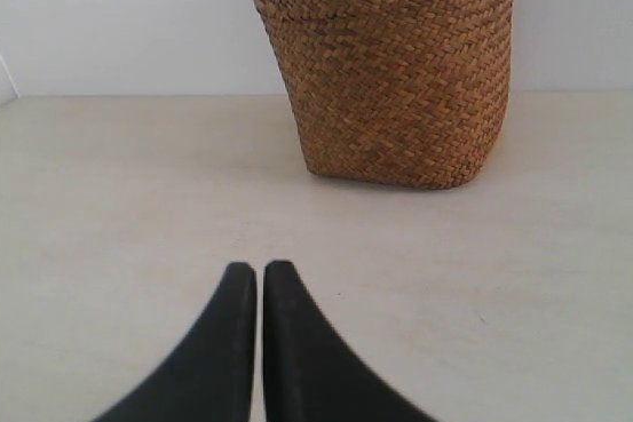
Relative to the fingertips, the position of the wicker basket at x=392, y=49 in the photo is higher.
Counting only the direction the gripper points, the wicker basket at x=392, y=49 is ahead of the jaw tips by 33.3 centimeters.
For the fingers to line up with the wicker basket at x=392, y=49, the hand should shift 10.3 centimeters right.
